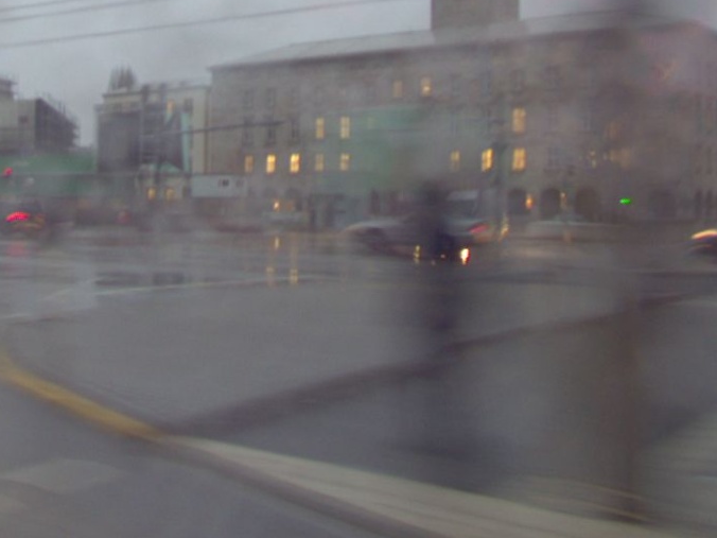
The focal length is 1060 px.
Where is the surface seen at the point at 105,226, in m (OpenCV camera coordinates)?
(-16.77, -2.59, 69.39)

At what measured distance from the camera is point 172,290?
15.8m

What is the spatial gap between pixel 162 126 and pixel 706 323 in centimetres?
4462

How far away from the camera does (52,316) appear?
1104 centimetres

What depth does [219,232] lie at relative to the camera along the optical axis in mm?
64827

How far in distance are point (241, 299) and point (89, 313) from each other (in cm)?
225

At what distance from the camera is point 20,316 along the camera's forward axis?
11.8 metres

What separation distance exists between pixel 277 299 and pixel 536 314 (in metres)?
3.12

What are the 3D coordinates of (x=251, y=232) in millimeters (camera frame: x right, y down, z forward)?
(-6529, -2069, 65199)

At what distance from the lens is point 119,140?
244ft

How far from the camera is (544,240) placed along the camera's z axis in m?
50.5

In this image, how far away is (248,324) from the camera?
10732mm

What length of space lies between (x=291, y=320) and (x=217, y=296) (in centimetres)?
285

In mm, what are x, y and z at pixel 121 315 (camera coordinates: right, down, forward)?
(-2533, 520, 11258)

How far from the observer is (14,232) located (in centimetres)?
3987

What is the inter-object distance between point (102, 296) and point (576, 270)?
37.5 ft

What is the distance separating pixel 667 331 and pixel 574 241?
45932mm

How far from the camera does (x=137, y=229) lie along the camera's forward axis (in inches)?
2685
